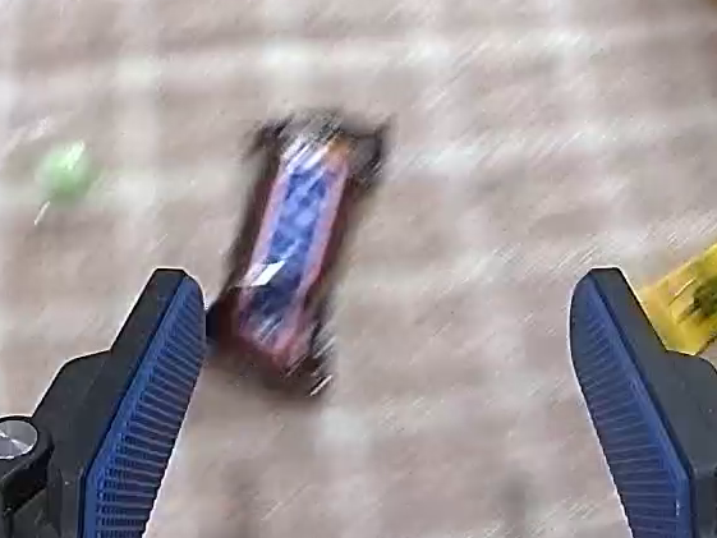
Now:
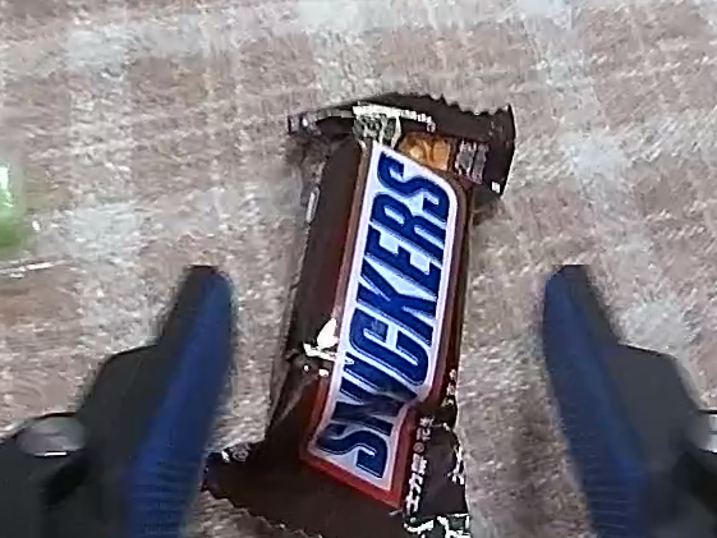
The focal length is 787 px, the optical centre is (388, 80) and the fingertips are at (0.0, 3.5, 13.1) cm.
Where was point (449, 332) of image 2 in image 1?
[322, 264]
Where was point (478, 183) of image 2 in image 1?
[361, 172]
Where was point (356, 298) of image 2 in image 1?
[268, 232]
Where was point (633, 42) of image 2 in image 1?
[497, 80]
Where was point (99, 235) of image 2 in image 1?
[133, 194]
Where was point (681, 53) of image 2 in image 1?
[534, 88]
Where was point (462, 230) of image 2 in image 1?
[340, 203]
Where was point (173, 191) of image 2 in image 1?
[179, 168]
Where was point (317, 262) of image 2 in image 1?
[252, 220]
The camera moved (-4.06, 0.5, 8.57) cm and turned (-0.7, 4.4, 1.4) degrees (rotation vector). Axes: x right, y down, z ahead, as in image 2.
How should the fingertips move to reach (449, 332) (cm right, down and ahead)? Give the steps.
Match in image 1: (322, 264)
Lens distortion: small
Without the rotation = (322, 264) rotated by (0.7, -4.4, -1.4) degrees = (265, 258)
Parallax in x = 265 - 449 = -184 px
Pixels from centre = 265 - 388 = -123 px
Depth = (focal length · move right - pixels from centre · move ahead) / parallax = (787 · (-4.06) - (-123) · 8.57) / (-184) = (-3195.22 - (-1054.11)) / (-184) = -2141.11 / (-184) = 11.6 cm
Right of the camera ≈ 0.9 cm
Down from the camera ≈ 3.9 cm
From the fingertips = (right, down, depth) - fingertips = (0.9, 3.9, 11.6) - (0.0, 3.5, 13.1) = (0.9, 0.4, -1.5) cm
Between the fingers? yes
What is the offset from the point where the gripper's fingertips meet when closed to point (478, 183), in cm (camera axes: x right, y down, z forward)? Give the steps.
Match in image 1: (361, 172)
Lens distortion: small
Without the rotation = (361, 172) rotated by (0.7, -4.4, -1.4) degrees = (302, 164)
Parallax in x = 302 - 478 = -176 px
Pixels from centre = 302 - 388 = -86 px
Depth = (focal length · move right - pixels from centre · move ahead) / parallax = (787 · (-4.06) - (-86) · 8.57) / (-176) = (-3195.22 - (-737.02)) / (-176) = -2458.2 / (-176) = 14.0 cm
Right of the camera = (x - centre x) · depth / focal length = (478 - 388) · 14.0 / 787 = 1.6 cm
Down from the camera = (y - centre y) · depth / focal length = (183 - 80) · 14.0 / 787 = 1.8 cm
From the fingertips = (right, down, depth) - fingertips = (1.6, 1.8, 14.0) - (0.0, 3.5, 13.1) = (1.6, -1.7, 0.9) cm
Between the fingers? maybe
